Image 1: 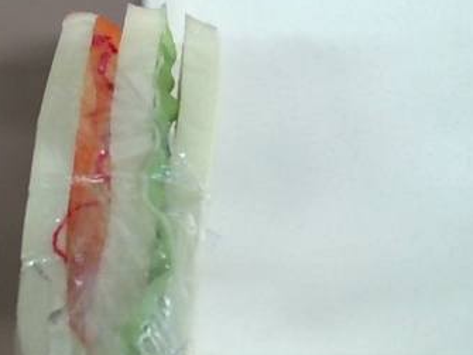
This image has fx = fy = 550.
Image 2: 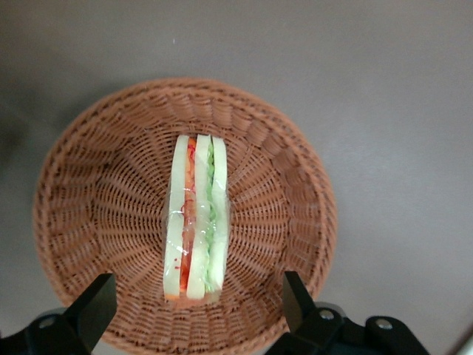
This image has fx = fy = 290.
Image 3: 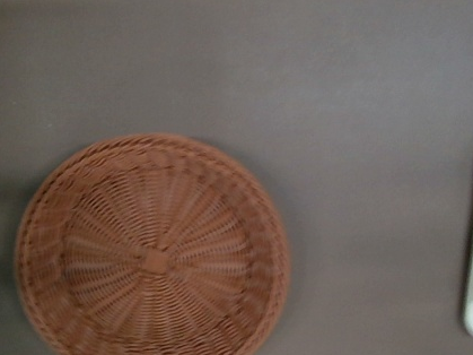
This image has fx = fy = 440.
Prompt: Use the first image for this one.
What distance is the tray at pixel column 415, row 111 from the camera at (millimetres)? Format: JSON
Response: {"estimate_mm": 291}

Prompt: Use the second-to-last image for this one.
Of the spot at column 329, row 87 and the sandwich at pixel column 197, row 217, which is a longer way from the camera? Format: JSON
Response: {"estimate": "spot at column 329, row 87"}

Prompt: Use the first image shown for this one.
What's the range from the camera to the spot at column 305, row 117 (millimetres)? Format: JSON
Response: {"estimate_mm": 284}

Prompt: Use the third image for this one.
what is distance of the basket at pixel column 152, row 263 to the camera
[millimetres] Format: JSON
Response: {"estimate_mm": 500}

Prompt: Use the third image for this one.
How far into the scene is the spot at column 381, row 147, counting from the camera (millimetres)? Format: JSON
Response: {"estimate_mm": 522}

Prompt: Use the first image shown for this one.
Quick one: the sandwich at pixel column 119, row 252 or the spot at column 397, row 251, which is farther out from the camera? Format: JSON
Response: {"estimate": "spot at column 397, row 251"}

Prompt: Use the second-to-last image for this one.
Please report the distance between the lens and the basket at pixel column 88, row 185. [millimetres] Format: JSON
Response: {"estimate_mm": 302}

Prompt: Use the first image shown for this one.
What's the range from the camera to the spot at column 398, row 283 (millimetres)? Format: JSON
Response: {"estimate_mm": 319}

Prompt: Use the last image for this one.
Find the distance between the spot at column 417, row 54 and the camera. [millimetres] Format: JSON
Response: {"estimate_mm": 512}

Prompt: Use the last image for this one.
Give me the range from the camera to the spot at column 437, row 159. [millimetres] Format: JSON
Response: {"estimate_mm": 531}

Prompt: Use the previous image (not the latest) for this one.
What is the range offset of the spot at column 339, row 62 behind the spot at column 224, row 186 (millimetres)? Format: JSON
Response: {"estimate_mm": 44}

